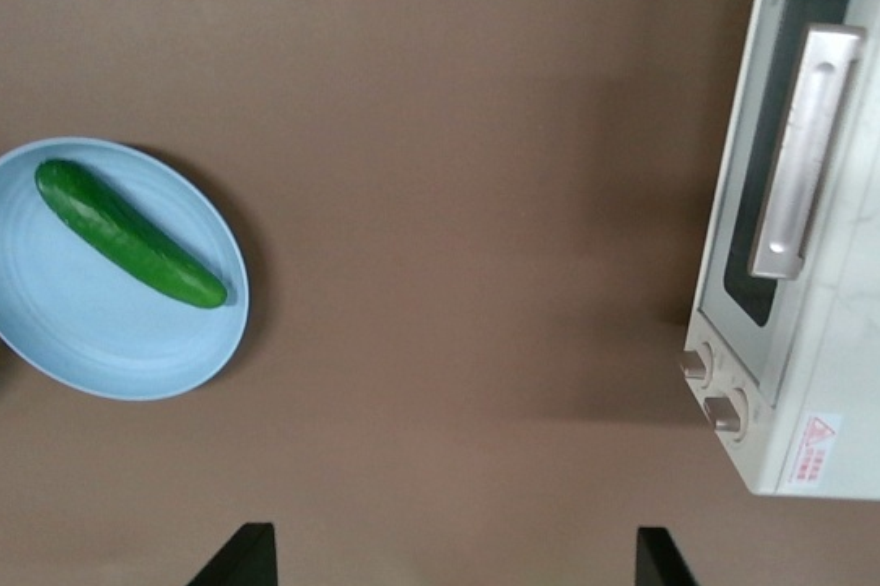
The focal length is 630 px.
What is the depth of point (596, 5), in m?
0.47
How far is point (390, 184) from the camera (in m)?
0.52
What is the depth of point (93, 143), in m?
0.47
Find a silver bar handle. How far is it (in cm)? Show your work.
Pixel: (830, 52)
Opposite edges: (770, 278), (837, 26)
Size in pixels = sqrt((837 - 770)^2 + (278 - 26)^2) = 261 px
Physical size ≈ 13.3 cm
Depth = focal length * physical size / size in pixels = 630 * 13.3 / 261 = 32.1 cm
